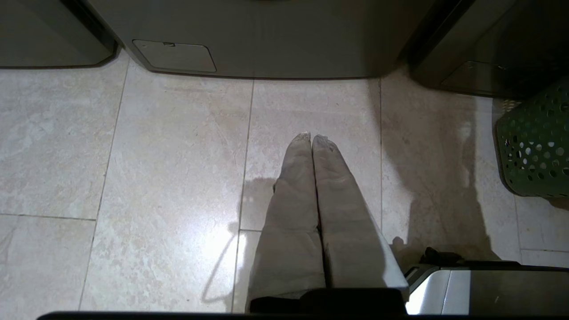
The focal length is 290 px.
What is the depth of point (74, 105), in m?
0.73
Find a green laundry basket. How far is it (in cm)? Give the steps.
Pixel: (532, 127)
Opposite edges: (532, 98), (532, 195)
Apparent size = 195 - 98 = 97 px
Physical size ≈ 21.2 cm
Depth = focal length · physical size / apparent size = 290 · 21.2 / 97 = 63.4 cm
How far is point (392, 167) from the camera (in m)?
0.71
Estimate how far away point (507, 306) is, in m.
0.42
